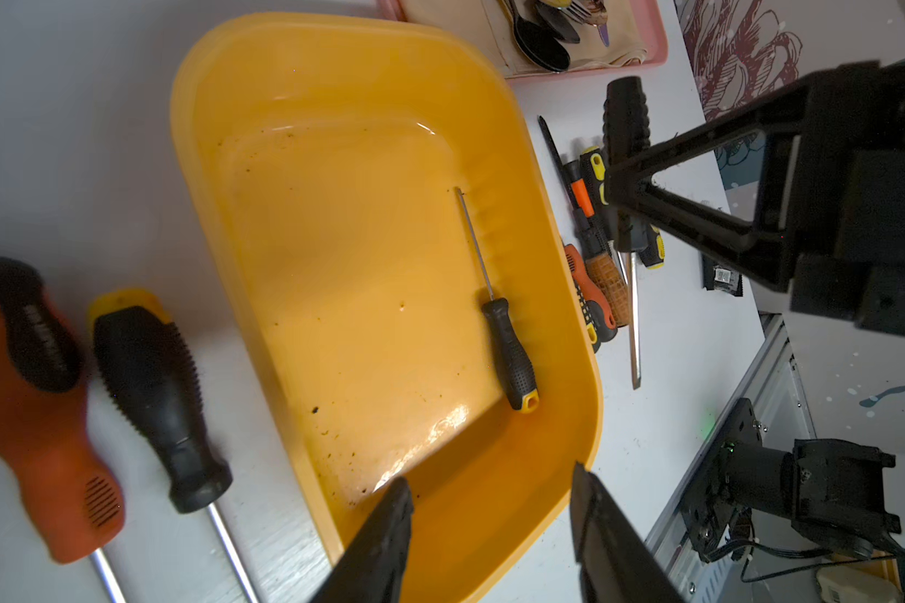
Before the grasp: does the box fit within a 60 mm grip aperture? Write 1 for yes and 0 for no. 0
